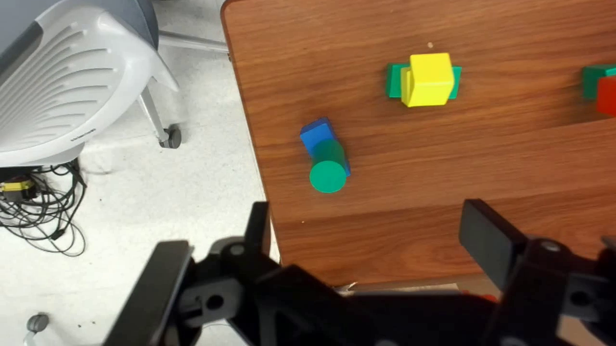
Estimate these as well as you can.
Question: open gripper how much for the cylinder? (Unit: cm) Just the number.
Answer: 2.5

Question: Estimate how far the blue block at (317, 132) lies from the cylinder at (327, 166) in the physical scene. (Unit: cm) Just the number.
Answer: 6.5

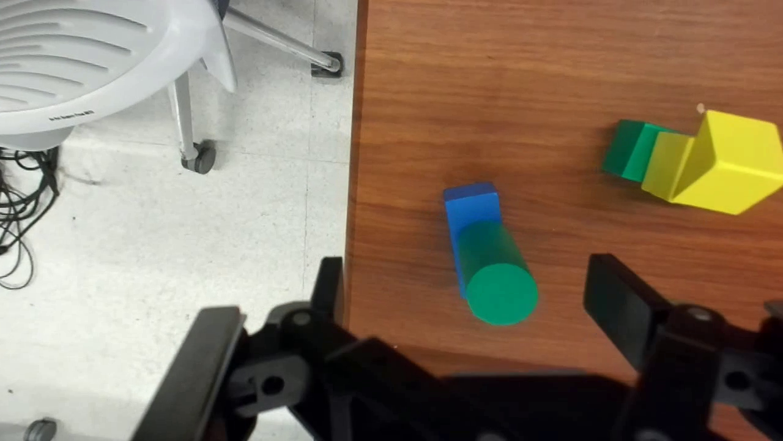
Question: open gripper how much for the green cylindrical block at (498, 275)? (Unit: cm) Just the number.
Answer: 2.7

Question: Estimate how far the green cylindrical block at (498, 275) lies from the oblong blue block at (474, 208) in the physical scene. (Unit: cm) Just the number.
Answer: 6.3

